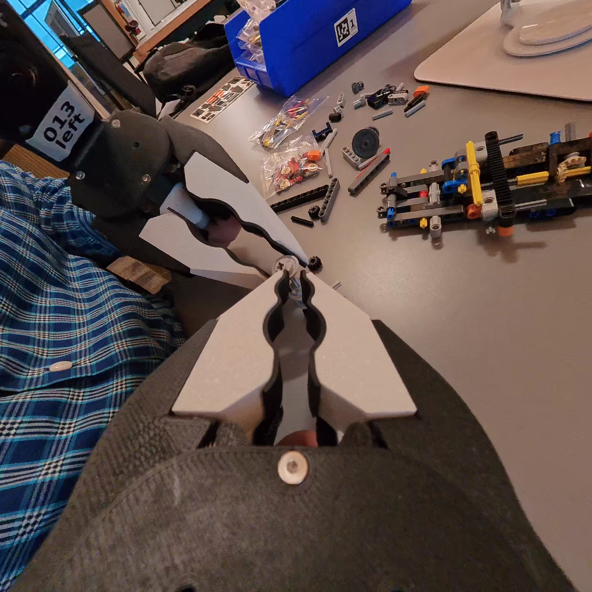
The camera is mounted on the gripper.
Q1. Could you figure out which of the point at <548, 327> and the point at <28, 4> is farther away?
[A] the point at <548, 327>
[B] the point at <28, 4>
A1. B

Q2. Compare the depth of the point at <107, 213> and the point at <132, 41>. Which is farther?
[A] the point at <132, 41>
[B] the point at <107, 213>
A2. A

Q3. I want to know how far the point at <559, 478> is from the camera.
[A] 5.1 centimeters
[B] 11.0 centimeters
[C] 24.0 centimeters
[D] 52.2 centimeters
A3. B

